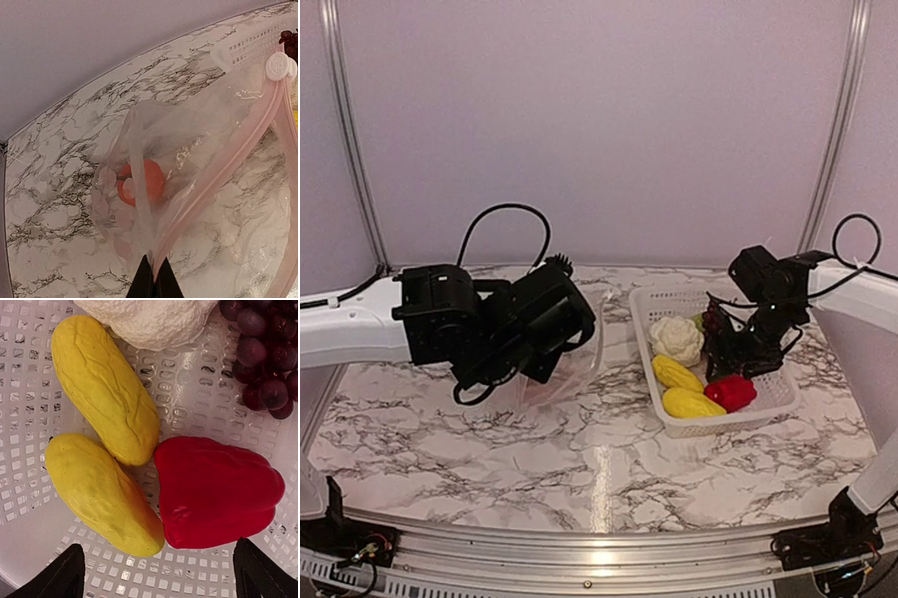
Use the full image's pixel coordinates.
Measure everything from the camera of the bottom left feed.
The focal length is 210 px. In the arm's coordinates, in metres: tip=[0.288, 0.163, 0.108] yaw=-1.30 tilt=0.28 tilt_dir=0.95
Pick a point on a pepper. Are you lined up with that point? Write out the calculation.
Pepper: at (216, 489)
Where the gripper would land: (165, 524)
Gap right in the image ≈ 0.028 m
Gap up in the image ≈ 0.022 m
Image right, in the arm's axes = (cos(yaw), sin(yaw)) = (cos(-1.30), sin(-1.30)) = (0.267, -0.964)
Image up, in the arm's axes = (-sin(yaw), cos(yaw)) = (0.964, 0.267)
Move = gap right × image right + gap up × image up = 0.028 × (0.267, -0.964) + 0.022 × (0.964, 0.267) = (0.029, -0.021) m
Goal = tip + move = (0.288, 0.163) + (0.029, -0.021) = (0.317, 0.142) m
Distance to move = √(0.029² + (-0.021)²) = 0.036 m
Lined up (within 0.02 m)? 0.036 ≥ 0.02, so no
